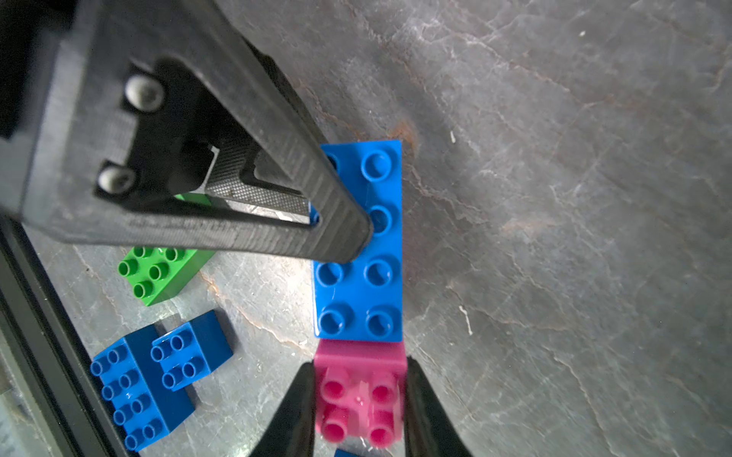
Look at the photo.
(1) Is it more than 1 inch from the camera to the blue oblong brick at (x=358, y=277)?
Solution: Yep.
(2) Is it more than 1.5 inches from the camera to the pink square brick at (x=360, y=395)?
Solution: Yep.
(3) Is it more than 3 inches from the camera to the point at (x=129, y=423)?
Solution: Yep.
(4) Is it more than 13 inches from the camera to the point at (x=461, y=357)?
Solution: Nope.
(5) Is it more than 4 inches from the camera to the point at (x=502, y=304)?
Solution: Yep.
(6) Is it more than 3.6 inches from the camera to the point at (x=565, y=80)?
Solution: Yep.
